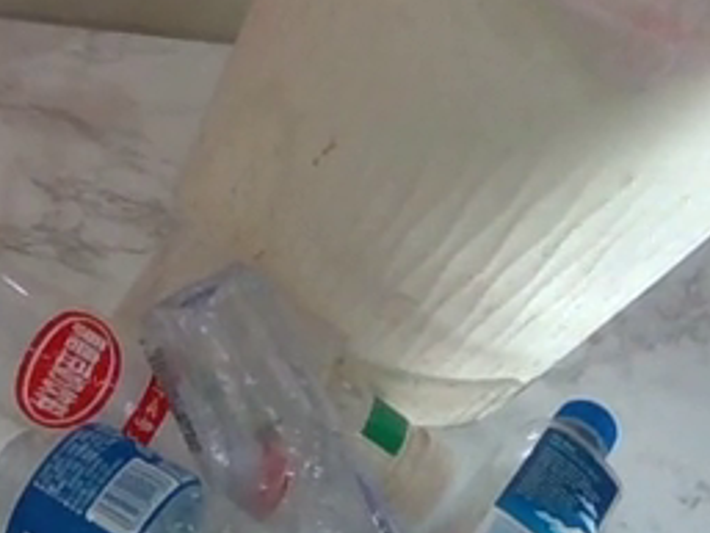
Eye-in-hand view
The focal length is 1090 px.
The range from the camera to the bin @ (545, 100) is 39 cm.
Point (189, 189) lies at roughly 55 cm from the camera.
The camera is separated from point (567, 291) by 47 cm.
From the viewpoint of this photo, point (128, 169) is 57 cm away.
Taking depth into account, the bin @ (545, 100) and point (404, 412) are 20 cm apart.
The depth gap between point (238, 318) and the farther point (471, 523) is 9 cm.
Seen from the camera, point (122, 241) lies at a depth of 53 cm.
